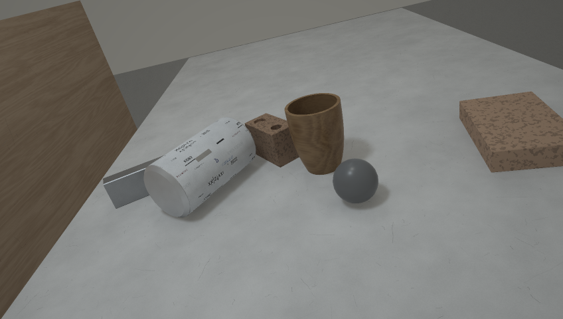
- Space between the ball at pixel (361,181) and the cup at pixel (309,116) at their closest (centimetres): 3 centimeters
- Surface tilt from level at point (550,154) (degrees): 90 deg
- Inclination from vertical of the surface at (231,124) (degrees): 64 deg
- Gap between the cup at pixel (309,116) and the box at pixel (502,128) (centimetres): 14 centimeters
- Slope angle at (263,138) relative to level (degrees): 90 deg
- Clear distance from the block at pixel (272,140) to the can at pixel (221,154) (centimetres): 1 centimeter
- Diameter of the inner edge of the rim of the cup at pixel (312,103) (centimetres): 5 centimeters
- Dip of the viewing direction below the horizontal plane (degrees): 28 deg
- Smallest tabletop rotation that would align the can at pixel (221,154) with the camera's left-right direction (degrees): 56 deg
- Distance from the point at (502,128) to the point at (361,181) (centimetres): 16 centimeters
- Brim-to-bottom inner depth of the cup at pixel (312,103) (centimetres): 8 centimeters
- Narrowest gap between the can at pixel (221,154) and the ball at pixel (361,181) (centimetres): 12 centimeters
